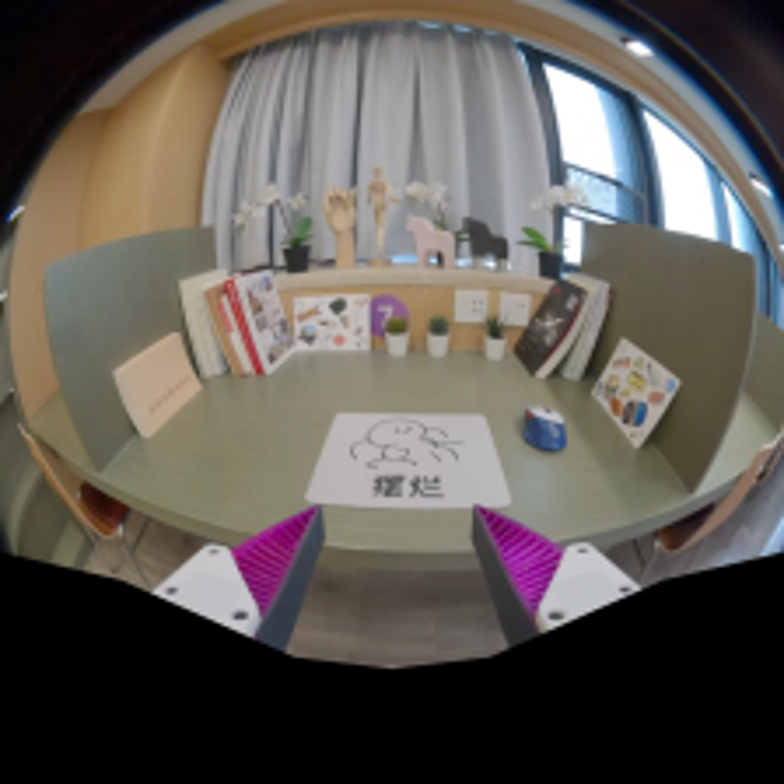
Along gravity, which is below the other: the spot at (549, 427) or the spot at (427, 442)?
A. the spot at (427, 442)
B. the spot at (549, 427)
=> A
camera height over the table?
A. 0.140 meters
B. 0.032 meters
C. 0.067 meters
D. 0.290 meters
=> D
